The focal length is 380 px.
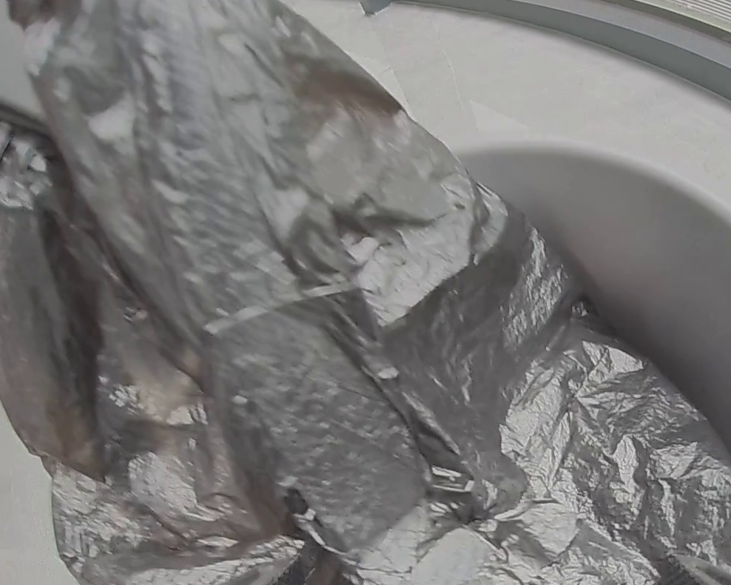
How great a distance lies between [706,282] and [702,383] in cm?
4.0

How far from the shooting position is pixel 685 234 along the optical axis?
92 mm

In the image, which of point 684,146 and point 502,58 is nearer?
point 684,146

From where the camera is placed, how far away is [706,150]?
0.312 meters

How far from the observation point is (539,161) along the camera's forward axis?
0.395 ft

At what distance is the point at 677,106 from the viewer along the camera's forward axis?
363 millimetres

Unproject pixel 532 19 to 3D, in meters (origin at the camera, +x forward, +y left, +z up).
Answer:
(0.602, -0.267, 0.520)

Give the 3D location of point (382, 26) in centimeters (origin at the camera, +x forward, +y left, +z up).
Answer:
(88.7, -0.8, 65.9)

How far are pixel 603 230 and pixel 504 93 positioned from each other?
50.0cm

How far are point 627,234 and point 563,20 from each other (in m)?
0.658

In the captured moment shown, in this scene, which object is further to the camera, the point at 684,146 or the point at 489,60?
the point at 489,60

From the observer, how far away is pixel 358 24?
97.9 centimetres

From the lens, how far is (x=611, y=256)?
12.4 centimetres

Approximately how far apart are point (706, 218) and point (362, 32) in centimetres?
105.5

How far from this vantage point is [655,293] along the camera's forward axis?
0.113 metres

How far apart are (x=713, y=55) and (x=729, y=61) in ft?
0.075

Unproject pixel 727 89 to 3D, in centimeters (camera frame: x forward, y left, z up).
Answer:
(33.0, -43.2, 29.6)

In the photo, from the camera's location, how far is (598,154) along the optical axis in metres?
0.105

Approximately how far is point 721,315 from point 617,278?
45mm

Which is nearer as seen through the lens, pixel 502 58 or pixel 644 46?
pixel 644 46

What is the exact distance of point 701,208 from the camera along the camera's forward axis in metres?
0.083
